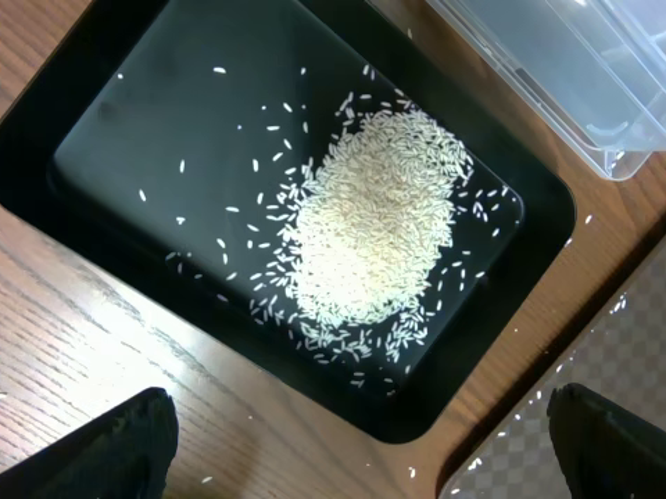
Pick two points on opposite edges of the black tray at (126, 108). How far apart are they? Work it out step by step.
Physical size: about 27.5 cm
Edge pixels: (70, 33), (515, 311)
Size in the image = sqrt((515 - 70)^2 + (311 - 33)^2) = 525 px
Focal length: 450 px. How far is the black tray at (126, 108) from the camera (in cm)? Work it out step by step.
Distance from the camera = focal length * physical size / size in the image = 450 * 27.5 / 525 = 23.6 cm
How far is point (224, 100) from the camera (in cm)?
25.6
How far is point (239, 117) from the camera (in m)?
0.259
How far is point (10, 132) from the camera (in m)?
0.207
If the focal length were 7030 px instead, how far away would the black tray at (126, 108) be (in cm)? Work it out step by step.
Distance from the camera = focal length * physical size / size in the image = 7030 * 27.5 / 525 = 368.2 cm
